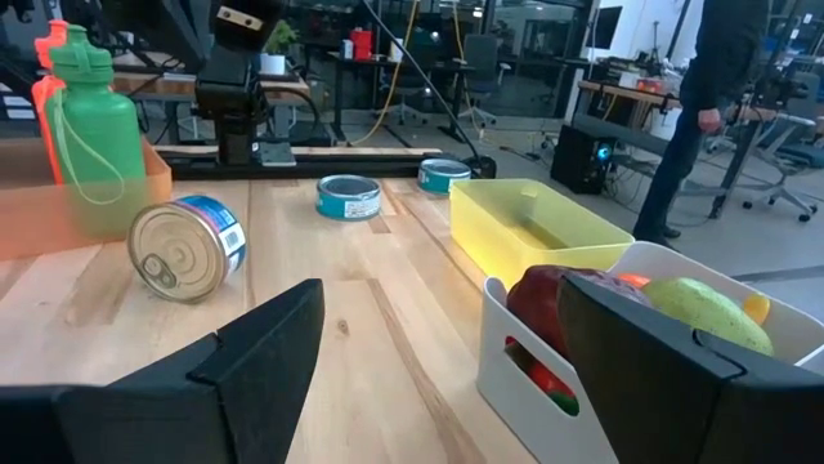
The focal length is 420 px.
Ignore everything else; how wide is the tin can at (439, 173)?
Answer:
81 millimeters.
Give me the depth of the yellow container at (554, 231).
Answer:
515 millimeters.
Report the depth value at the tin can at (439, 173).
Answer:
652 millimeters.
